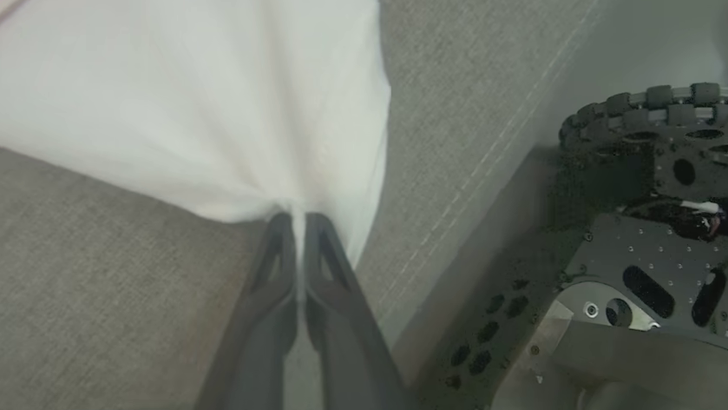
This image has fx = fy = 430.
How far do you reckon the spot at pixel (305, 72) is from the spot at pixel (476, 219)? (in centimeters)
roughly 8.7 cm
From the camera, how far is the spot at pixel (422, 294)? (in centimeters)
roughly 15.6 cm
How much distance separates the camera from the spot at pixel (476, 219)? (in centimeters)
roughly 16.7 cm
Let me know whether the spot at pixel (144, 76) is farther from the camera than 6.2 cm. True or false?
true
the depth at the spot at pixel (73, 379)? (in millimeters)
roughly 104 mm
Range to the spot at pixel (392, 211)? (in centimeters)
roughly 15.2 cm
